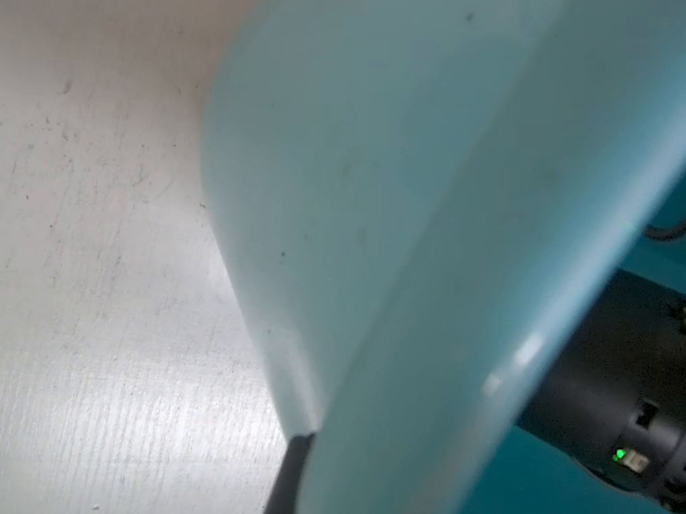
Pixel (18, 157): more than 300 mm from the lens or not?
no
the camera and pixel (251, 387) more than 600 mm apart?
no
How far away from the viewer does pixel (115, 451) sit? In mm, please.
238
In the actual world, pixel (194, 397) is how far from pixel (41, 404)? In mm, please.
69
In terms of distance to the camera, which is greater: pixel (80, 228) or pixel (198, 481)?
pixel (198, 481)
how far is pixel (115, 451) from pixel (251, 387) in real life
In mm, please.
71
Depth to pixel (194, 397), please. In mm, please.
250
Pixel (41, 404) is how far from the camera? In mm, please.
220
